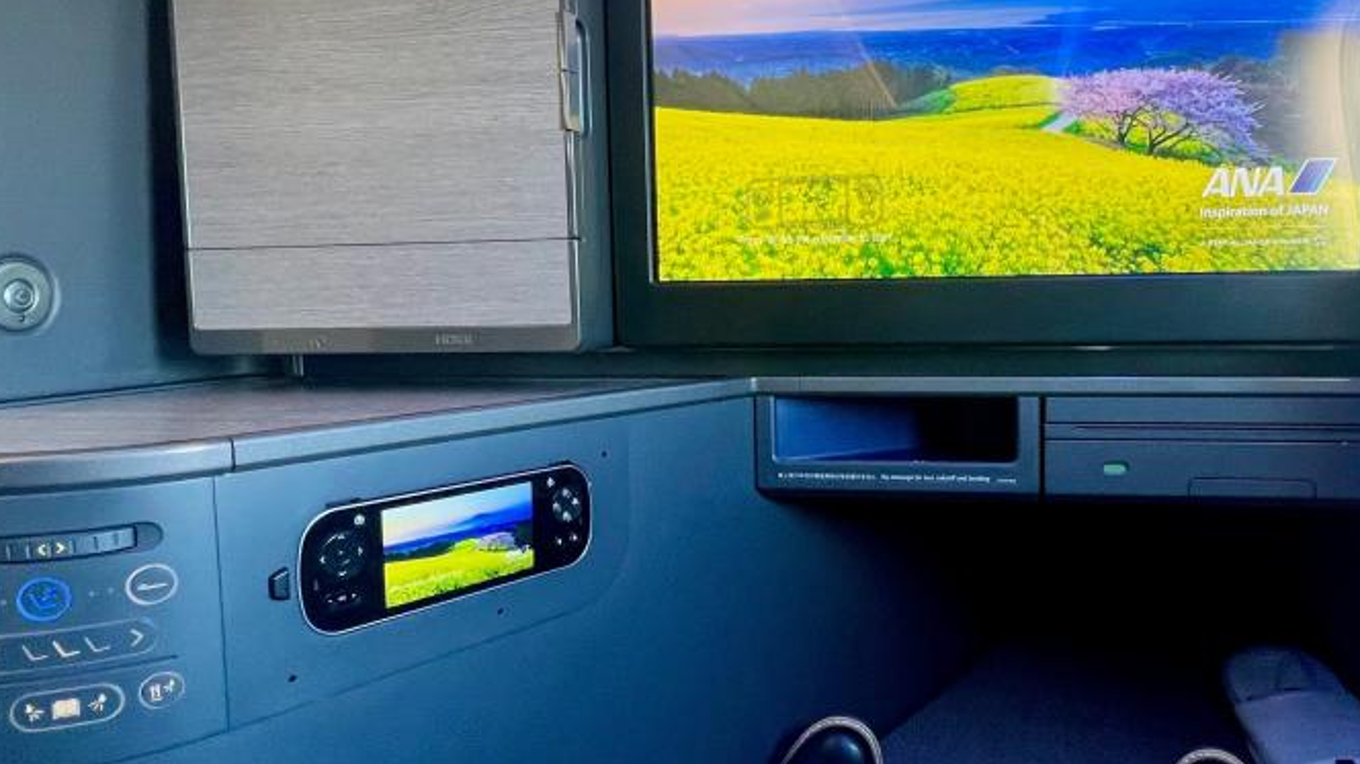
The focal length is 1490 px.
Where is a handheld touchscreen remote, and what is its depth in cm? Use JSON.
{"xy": [439, 545], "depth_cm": 79.1}
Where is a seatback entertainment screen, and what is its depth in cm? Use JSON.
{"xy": [1014, 70], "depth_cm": 106.5}
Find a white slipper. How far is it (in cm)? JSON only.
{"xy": [1311, 730], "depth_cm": 120.5}
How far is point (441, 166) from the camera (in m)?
1.050
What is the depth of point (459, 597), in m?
0.802
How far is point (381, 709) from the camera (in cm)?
76.5
